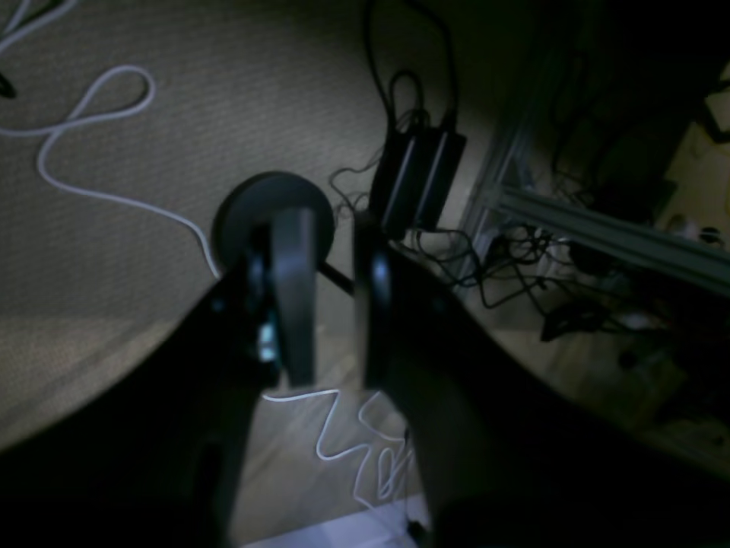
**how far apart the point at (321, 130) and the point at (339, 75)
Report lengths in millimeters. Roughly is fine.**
55

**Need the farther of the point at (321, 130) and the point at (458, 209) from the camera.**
point at (458, 209)

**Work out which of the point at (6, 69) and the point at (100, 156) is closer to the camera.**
point at (6, 69)

